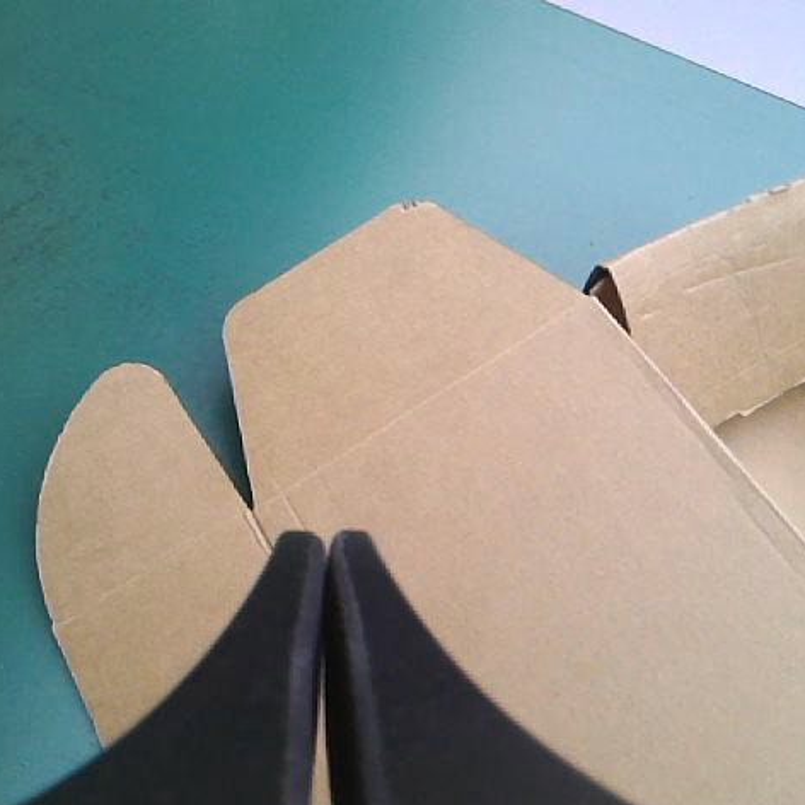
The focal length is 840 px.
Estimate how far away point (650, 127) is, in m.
0.59
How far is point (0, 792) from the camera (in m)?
0.34
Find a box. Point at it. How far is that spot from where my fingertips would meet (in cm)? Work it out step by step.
Where the fingertips would meet: pixel (324, 591), depth ≈ 12.2 cm
Box: pixel (432, 393), depth ≈ 38.8 cm
Ahead = object depth − fingertip depth = 38.8 − 12.2 = 26.6 cm
Right of the fingertips ≈ 5.3 cm
Down from the fingertips ≈ -2.1 cm
Straight-line distance = √(ahead² + right² + down²) = √(26.6² + 5.3² + (-2.1)²) = 27.2 cm
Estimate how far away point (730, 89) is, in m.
0.63
